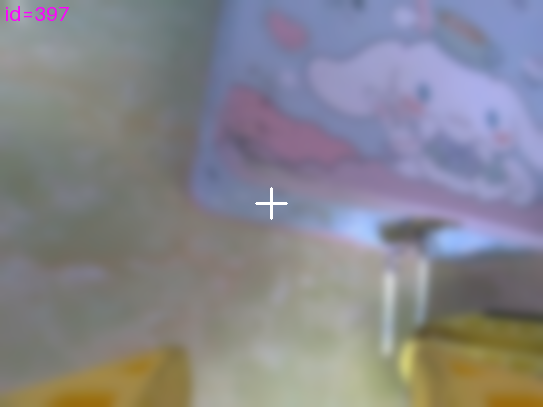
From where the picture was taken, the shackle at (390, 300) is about 0.216 m away.
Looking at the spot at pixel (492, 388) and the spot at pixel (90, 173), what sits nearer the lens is the spot at pixel (492, 388).
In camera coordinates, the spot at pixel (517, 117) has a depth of 0.173 m.
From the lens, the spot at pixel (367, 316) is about 0.209 m away.
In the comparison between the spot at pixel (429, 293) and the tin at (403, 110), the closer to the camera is the tin at (403, 110).
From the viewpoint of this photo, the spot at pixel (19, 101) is 0.176 m away.
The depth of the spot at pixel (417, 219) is 0.158 m.
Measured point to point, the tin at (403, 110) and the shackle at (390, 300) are 0.107 m apart.
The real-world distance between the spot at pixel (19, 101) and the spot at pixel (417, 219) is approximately 0.164 m.
